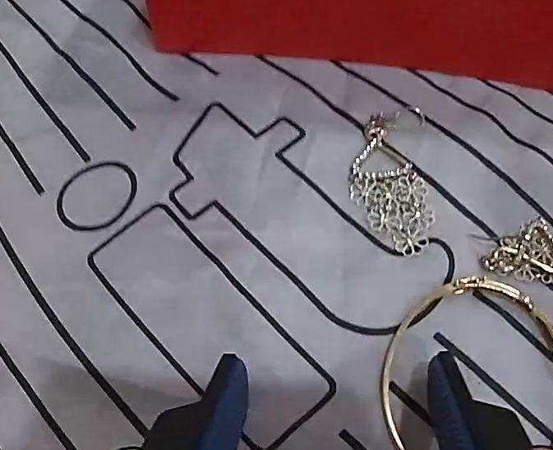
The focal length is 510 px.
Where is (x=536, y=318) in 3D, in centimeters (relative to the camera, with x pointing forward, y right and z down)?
(12.9, 7.4, 2.7)

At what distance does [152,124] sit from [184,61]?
3.3 cm

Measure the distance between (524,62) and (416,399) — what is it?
0.419 ft

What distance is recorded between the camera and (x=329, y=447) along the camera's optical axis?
0.116 meters

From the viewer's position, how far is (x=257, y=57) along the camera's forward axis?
0.183 meters

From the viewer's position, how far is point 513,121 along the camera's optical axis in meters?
0.164

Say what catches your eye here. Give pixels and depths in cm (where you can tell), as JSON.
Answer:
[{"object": "silver filigree earring", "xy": [395, 197], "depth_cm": 15.0}, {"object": "red box", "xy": [418, 3], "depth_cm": 15.3}, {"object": "striped grey bedsheet", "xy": [7, 275], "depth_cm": 13.8}, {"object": "gold bangle", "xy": [480, 382]}]

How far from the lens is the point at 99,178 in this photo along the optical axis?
156 millimetres

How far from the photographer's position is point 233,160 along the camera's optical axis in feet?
0.520

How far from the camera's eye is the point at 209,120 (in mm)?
167

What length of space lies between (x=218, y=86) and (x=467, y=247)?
0.331ft

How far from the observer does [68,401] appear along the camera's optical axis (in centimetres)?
12.1

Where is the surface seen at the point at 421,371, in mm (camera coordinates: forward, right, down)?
(124, 37, 38)

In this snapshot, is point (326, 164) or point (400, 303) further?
point (326, 164)

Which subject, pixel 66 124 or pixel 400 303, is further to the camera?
pixel 66 124

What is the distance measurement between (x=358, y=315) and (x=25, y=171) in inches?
4.65

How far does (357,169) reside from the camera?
0.508ft
